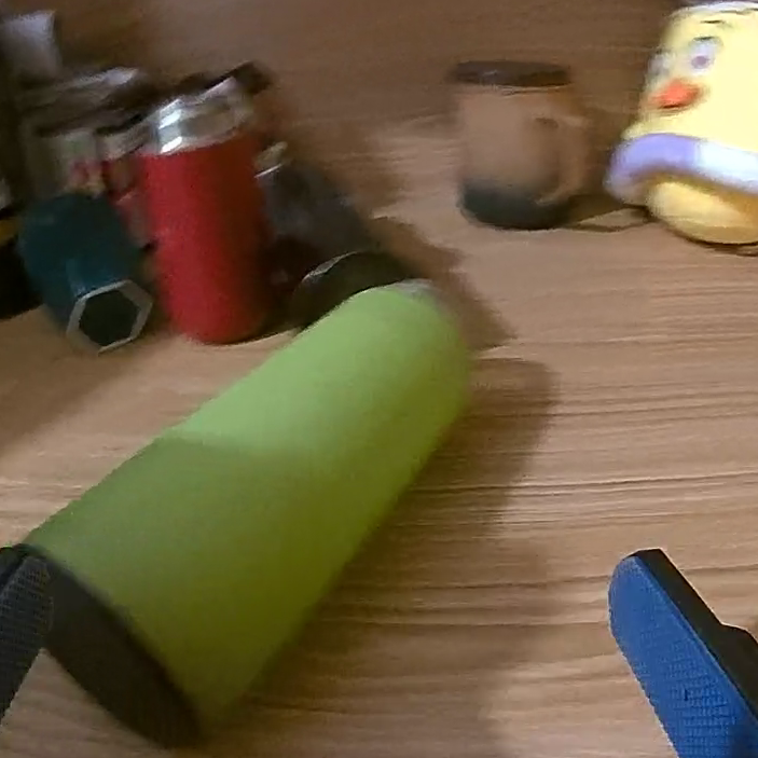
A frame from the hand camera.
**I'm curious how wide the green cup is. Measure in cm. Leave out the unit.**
6.2

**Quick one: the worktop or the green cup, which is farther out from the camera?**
worktop

